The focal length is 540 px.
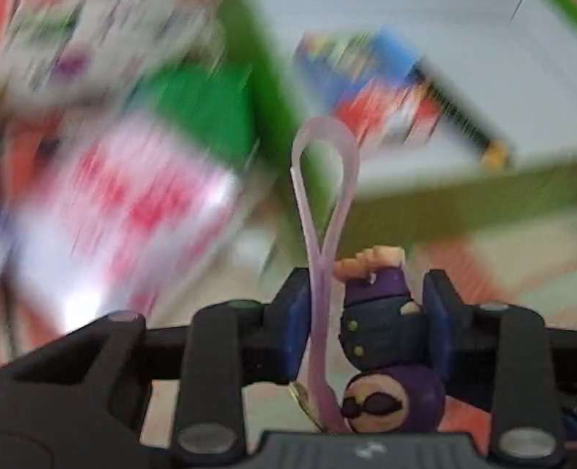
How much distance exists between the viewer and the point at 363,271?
144 mm

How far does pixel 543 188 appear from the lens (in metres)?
0.26

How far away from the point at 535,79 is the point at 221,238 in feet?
0.96

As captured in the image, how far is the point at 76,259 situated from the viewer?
203 mm

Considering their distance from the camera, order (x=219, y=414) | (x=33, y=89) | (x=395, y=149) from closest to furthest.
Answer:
1. (x=219, y=414)
2. (x=33, y=89)
3. (x=395, y=149)

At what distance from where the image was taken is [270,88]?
24.9cm

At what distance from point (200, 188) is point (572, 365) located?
0.16 metres

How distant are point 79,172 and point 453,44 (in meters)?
0.30

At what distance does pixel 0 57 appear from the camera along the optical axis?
263 mm

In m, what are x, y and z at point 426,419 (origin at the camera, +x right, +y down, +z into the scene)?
(0.033, 0.047, 0.126)

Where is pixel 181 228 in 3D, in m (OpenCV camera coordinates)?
(-0.043, -0.002, 0.214)

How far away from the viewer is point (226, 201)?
223 millimetres

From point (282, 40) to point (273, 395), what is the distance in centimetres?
23.6

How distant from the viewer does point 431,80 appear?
330 mm

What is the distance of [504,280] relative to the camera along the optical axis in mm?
270

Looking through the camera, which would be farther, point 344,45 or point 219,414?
point 344,45

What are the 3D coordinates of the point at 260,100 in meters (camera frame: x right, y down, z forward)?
(-0.015, -0.067, 0.269)

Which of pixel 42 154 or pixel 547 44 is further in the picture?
pixel 547 44

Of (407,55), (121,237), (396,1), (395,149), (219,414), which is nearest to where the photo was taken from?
(219,414)

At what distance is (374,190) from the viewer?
0.675ft

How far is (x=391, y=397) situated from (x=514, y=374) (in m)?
0.06

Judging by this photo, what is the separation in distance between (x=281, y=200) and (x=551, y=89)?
0.830 ft

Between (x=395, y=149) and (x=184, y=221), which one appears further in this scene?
(x=395, y=149)
